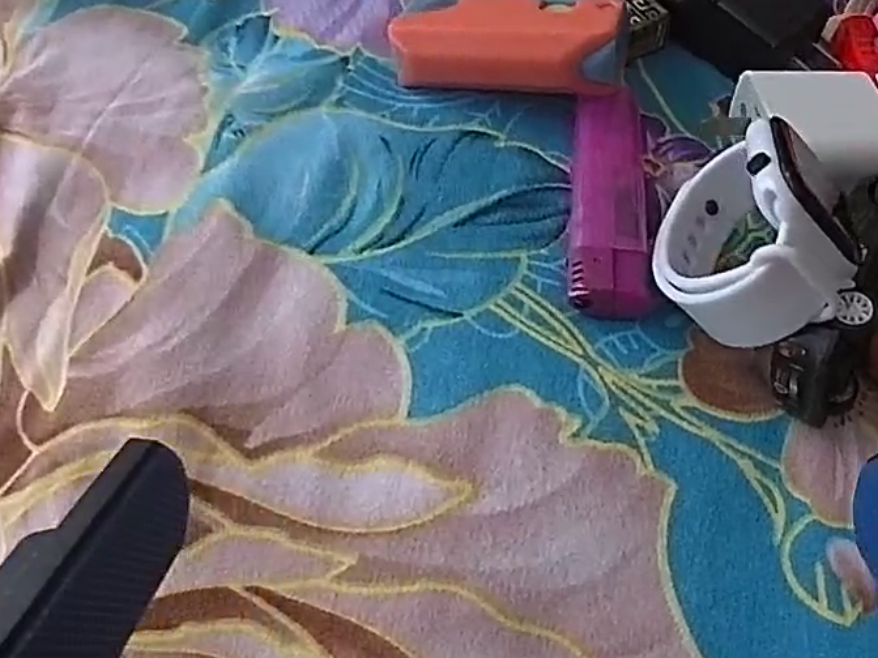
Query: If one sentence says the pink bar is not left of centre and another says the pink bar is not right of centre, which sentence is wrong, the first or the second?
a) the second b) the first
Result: a)
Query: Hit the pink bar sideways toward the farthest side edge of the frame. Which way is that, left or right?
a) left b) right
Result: a)
